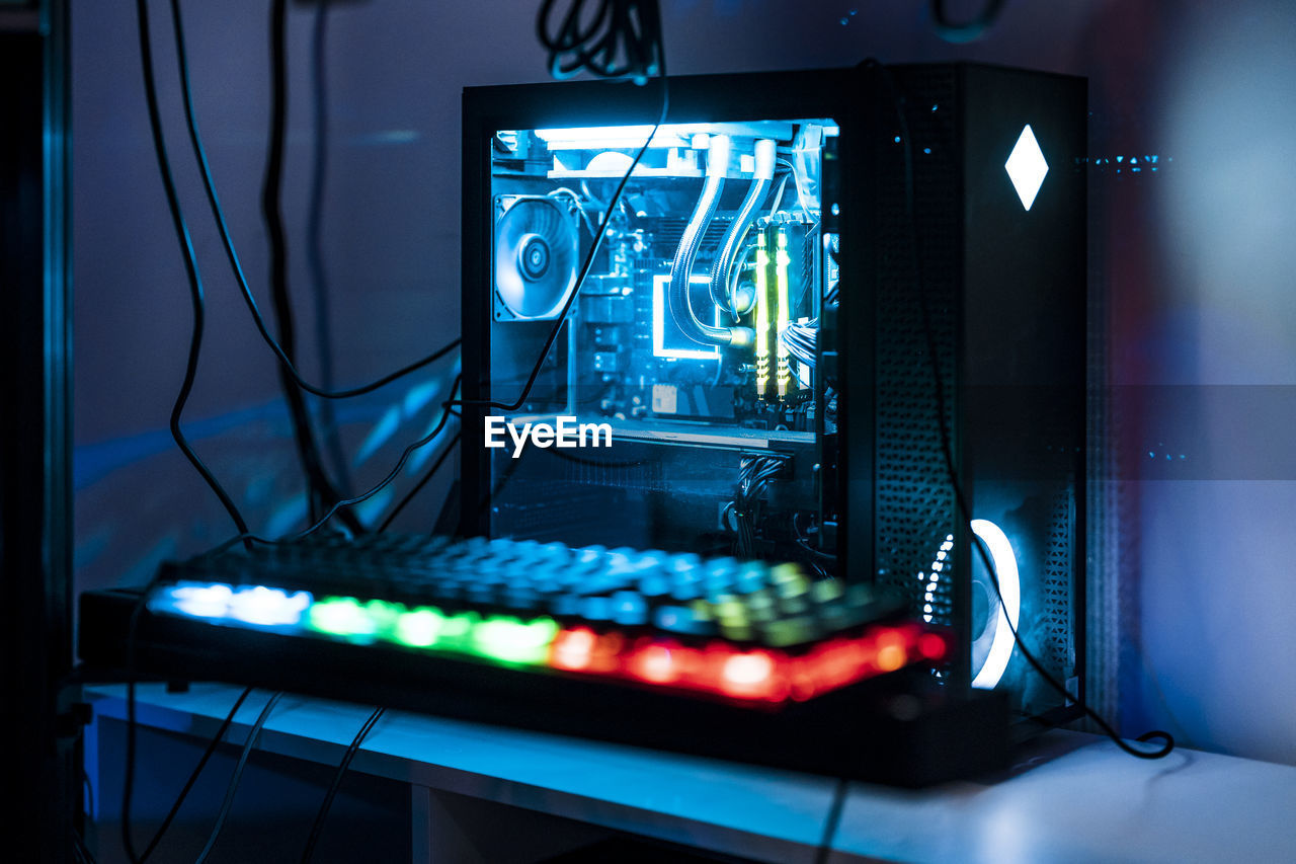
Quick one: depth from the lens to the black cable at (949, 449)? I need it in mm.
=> Approx. 1090mm.
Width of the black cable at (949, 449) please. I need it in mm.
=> Approx. 4mm.
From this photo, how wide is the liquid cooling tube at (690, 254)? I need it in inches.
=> Approx. 0.5in.
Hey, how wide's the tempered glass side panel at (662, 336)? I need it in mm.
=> Approx. 289mm.
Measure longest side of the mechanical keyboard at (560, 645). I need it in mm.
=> Approx. 447mm.
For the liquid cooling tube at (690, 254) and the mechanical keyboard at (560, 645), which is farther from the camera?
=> The liquid cooling tube.
